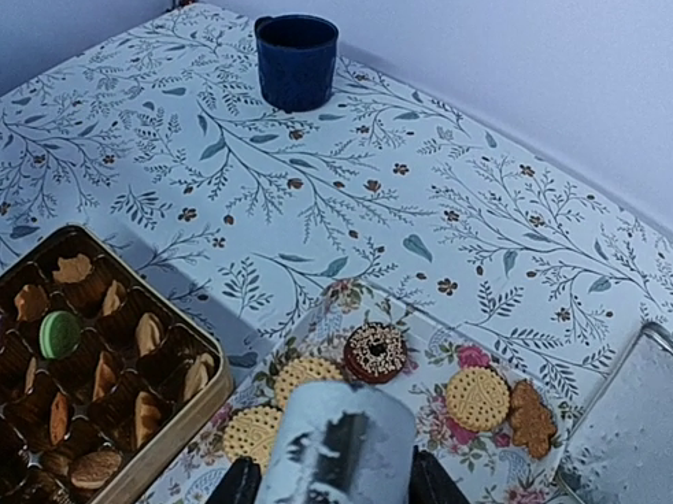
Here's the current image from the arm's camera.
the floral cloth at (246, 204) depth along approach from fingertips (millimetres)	331
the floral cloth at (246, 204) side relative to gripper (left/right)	left
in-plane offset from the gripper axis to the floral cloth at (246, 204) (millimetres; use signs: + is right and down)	(-74, 67)
